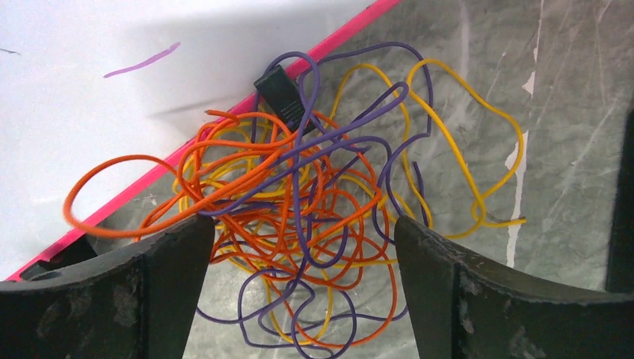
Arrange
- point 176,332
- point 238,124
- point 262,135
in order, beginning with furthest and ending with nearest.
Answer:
point 262,135, point 238,124, point 176,332

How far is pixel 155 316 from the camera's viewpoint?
9.6 cm

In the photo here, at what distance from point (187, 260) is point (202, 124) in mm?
57

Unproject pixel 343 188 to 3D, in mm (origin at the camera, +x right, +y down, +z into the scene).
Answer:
(15, 4, 174)

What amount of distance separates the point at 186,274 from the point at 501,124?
16.0 centimetres

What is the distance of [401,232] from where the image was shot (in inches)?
5.39

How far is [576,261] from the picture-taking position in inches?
6.67

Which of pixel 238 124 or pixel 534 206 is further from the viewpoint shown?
pixel 534 206

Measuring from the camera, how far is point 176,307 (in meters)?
0.11

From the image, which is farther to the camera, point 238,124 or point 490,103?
point 490,103

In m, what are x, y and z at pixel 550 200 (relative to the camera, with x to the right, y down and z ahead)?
(0.121, 0.010, 0.165)

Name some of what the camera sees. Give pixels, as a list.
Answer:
- cables [299, 202]

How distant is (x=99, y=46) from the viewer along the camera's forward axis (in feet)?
0.36

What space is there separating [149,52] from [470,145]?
150 mm

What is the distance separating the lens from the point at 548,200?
165 millimetres

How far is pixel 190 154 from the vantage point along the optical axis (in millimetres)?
135

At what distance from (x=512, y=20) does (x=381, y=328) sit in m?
0.17

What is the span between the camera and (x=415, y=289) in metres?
0.12
